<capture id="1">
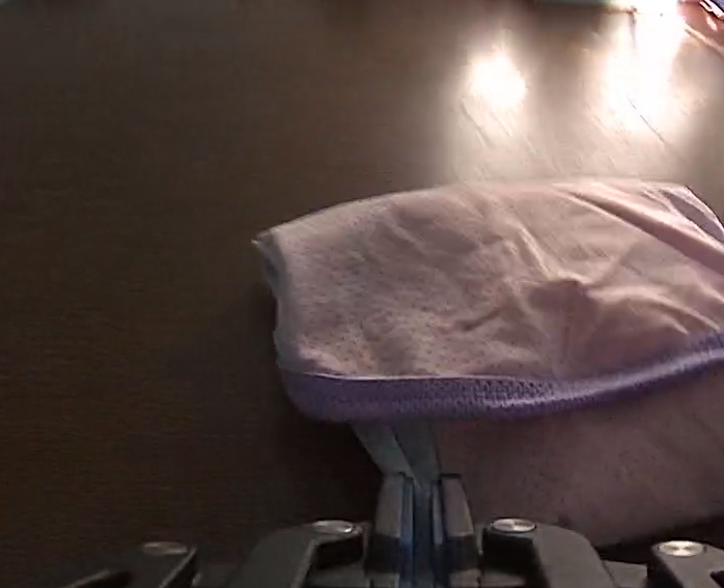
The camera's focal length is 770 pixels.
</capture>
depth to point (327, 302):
18.6 centimeters
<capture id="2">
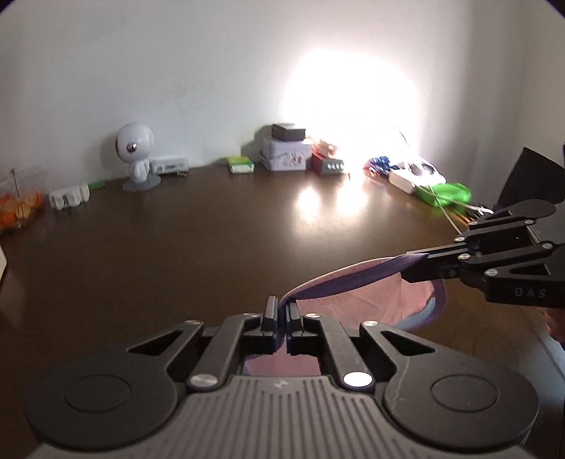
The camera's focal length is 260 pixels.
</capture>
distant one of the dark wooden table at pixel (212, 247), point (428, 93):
point (428, 93)
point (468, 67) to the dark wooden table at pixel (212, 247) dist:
97.9 centimeters
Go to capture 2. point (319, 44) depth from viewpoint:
49.1 centimeters
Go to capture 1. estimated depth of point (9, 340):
22.2 centimeters
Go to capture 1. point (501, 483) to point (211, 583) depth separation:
6.4 centimeters
